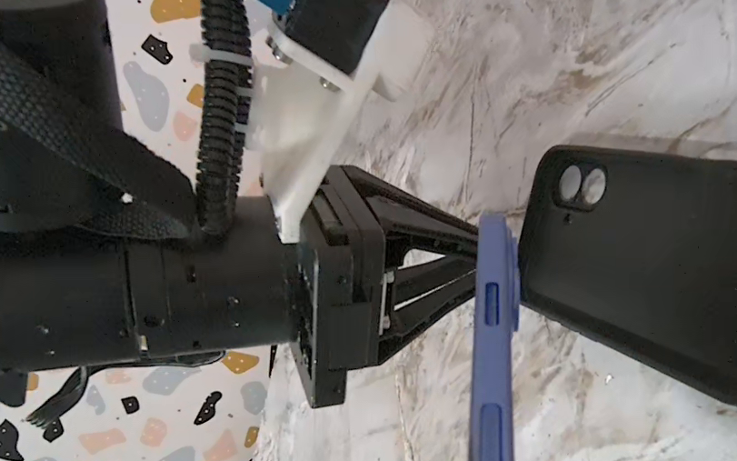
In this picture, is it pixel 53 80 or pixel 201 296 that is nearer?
pixel 53 80

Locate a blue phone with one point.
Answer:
[492,455]

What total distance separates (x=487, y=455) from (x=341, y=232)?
136 millimetres

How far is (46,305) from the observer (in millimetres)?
217

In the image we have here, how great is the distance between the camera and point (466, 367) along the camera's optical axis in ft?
1.102

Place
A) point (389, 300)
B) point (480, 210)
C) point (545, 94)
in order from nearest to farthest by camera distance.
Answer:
point (389, 300)
point (545, 94)
point (480, 210)

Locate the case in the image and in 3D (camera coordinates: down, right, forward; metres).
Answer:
(675, 275), at (0.015, 0.113, 0.209)

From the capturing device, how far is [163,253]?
8.97 inches

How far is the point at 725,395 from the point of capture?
0.177m

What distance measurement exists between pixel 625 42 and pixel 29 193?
237 millimetres

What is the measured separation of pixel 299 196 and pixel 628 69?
6.16 inches

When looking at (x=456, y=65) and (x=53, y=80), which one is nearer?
(x=53, y=80)

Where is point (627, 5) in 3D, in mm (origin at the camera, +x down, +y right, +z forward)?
(-97, 122, 285)

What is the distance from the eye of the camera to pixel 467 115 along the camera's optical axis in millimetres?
409

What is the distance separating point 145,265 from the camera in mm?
225

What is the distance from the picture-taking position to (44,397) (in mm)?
706

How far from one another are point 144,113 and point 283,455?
0.370 metres

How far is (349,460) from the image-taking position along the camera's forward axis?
0.458 metres

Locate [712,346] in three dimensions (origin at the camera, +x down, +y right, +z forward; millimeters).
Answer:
(36, 116, 186)
